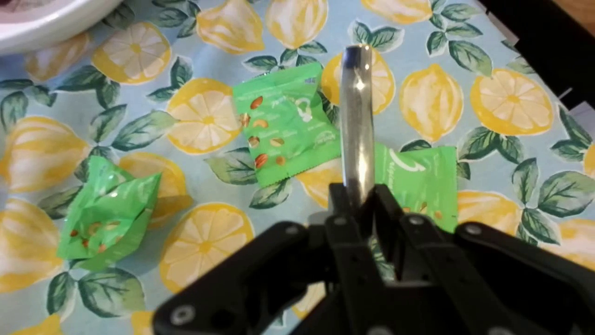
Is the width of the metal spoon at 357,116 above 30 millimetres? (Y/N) N
